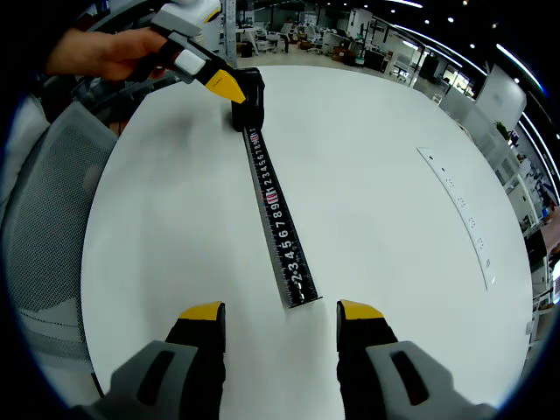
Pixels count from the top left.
Set the gripper width for the tape measure at [292, 273]: how wide is it? A rough figure will do. Use a full sentence.
=> A gripper closing on the tape measure at [292, 273] needs an opening of about 27 mm.
